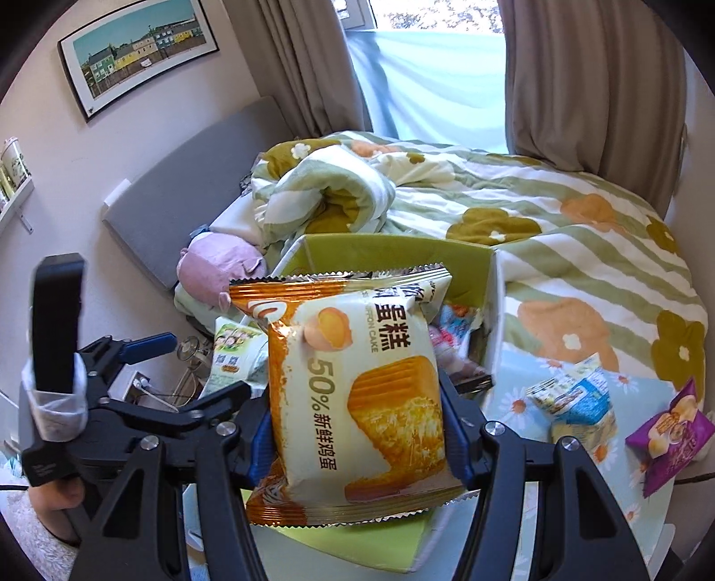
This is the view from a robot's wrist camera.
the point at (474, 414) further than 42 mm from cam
Yes.

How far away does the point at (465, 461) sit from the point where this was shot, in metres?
0.067 m.

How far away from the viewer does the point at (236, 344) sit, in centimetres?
23.8 cm from the camera.

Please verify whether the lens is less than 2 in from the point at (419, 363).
No.

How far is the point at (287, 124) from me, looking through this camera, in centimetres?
Somewhere near 126.7 cm.

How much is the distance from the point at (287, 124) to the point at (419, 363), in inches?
Somewhere around 63.7 in.

